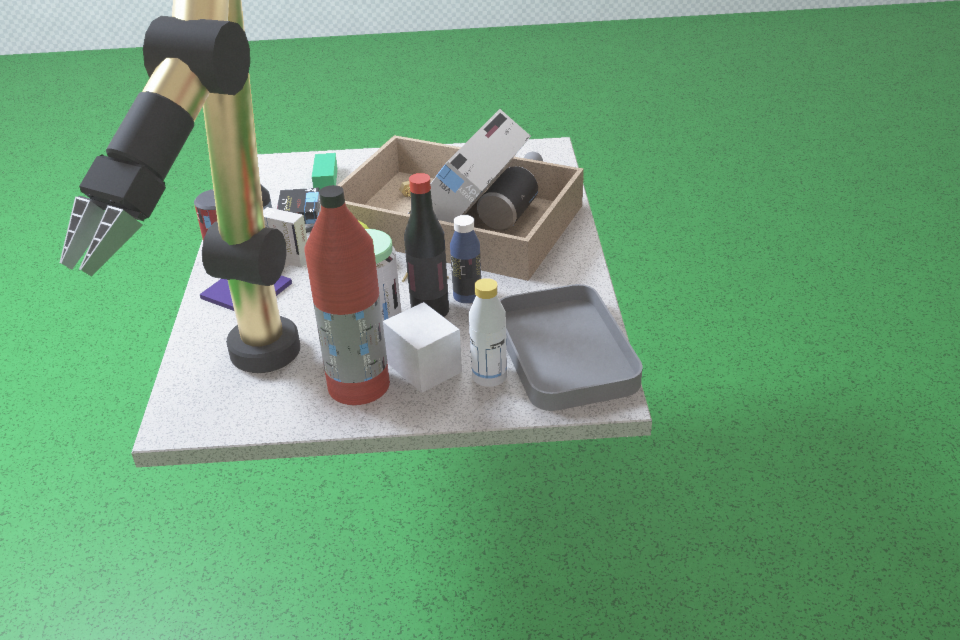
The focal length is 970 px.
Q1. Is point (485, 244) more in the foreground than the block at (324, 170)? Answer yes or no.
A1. yes

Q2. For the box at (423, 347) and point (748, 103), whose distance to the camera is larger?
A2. The farther one is point (748, 103).

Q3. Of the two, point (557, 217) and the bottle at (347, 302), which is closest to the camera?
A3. Looks like the bottle at (347, 302).

